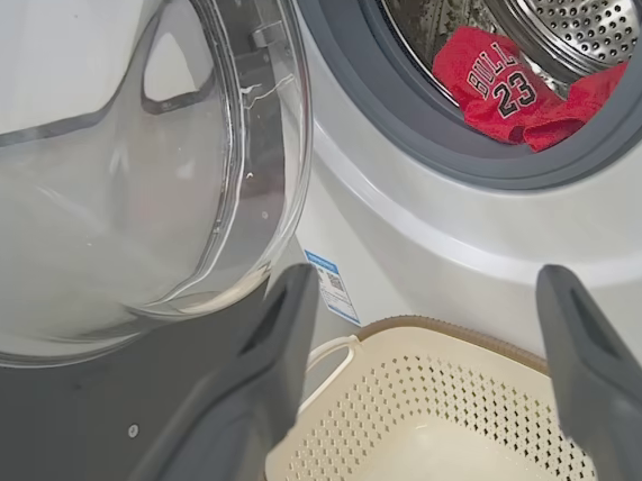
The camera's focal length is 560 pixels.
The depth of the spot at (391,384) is 58.8 cm.
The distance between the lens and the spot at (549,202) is 38.2 cm.
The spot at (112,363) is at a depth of 32.9 cm.
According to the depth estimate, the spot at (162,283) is 32.5 cm from the camera.
